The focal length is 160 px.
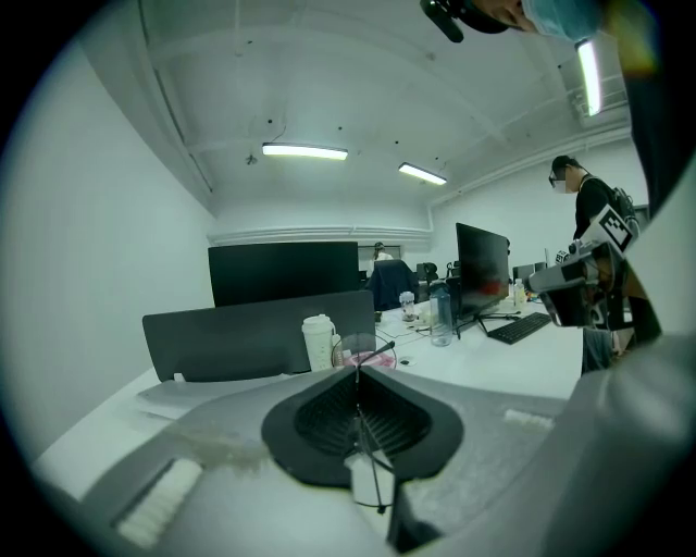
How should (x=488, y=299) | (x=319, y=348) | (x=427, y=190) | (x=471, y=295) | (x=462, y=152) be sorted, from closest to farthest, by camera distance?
(x=319, y=348), (x=471, y=295), (x=488, y=299), (x=462, y=152), (x=427, y=190)

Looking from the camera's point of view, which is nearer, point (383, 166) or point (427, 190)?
point (383, 166)

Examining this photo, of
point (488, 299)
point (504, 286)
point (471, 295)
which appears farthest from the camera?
point (504, 286)

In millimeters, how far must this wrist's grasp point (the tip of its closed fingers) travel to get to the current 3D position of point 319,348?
363

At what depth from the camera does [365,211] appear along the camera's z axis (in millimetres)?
3405

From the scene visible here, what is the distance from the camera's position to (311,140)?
2081 millimetres

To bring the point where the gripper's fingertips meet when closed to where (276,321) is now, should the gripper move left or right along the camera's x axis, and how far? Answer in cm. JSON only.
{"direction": "left", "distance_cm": 23.7}

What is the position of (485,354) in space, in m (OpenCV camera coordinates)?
(0.461, 0.250, 0.446)

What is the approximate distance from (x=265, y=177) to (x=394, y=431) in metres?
3.87

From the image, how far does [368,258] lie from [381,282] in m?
2.17

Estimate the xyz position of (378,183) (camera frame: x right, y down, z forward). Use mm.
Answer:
(614, -2217, 3348)

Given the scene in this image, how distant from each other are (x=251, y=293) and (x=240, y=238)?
284.8 cm

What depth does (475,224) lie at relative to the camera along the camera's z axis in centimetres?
272.0

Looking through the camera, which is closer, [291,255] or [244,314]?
[244,314]

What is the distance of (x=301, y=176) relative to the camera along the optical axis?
2946mm

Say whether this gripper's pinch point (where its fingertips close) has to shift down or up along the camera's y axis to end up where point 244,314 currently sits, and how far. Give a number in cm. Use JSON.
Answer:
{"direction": "down", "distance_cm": 4.6}

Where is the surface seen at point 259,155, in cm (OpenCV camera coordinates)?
(-155.4, -213.8, 214.7)

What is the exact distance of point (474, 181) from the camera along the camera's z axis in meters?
2.52

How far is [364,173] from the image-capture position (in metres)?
3.03

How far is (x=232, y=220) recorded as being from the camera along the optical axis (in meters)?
2.66

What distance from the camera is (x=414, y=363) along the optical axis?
49.5cm

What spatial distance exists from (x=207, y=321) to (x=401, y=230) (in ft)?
11.83

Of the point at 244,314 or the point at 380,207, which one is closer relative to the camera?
the point at 244,314

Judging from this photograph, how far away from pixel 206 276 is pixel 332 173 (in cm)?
299.7

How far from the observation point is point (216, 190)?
8.176 feet

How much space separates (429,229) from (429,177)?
4.832 feet

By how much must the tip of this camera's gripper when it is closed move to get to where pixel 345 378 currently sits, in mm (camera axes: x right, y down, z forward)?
(-12, 6, -18)
